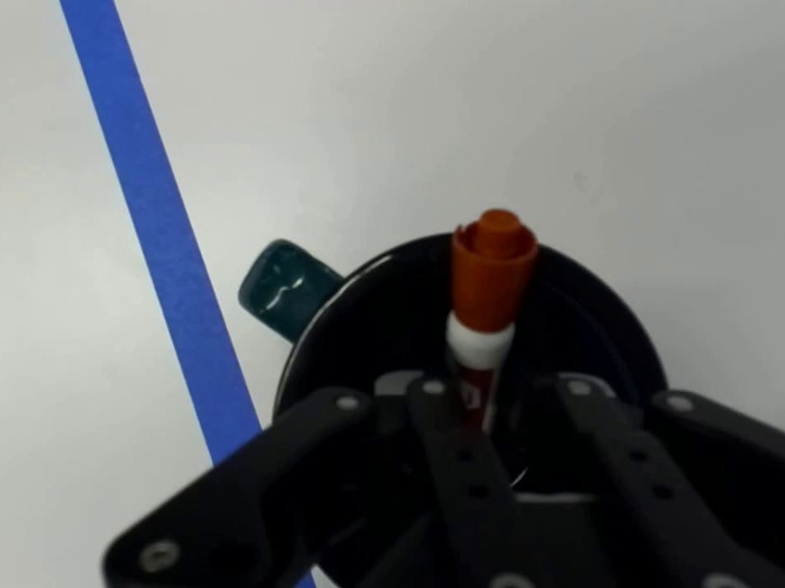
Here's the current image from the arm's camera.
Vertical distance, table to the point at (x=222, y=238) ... 0.0 cm
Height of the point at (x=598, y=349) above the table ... 9.0 cm
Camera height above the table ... 25.5 cm
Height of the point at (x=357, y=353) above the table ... 8.8 cm
